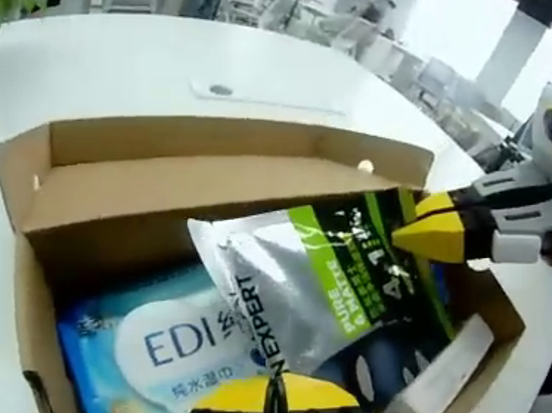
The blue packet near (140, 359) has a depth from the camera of 0.131 m.
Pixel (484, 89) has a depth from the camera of 3.777 m.
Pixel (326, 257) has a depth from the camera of 0.161 m.
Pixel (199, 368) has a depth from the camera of 0.137 m.
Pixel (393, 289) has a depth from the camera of 0.172 m.
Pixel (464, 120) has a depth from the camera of 2.195 m.
